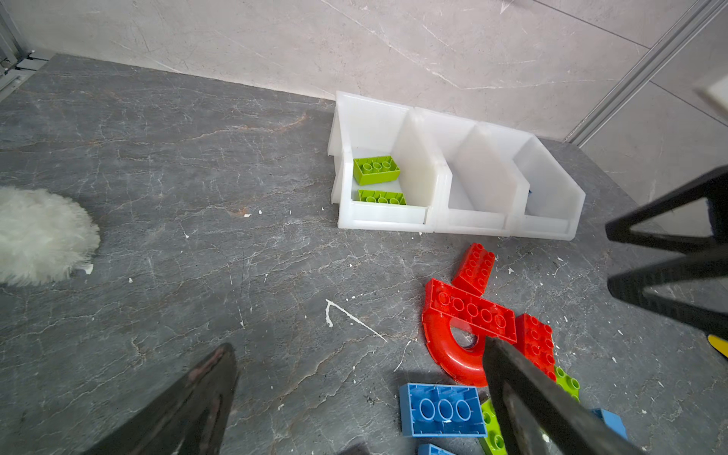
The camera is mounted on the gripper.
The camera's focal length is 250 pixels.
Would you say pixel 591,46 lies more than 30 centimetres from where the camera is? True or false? true
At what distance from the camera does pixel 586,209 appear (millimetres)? roughly 509 millimetres
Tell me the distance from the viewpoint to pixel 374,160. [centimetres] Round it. roughly 37 centimetres
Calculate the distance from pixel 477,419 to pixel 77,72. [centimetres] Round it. roughly 61 centimetres
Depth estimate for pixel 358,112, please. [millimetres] roughly 364 millimetres
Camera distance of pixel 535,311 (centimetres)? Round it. roughly 32 centimetres
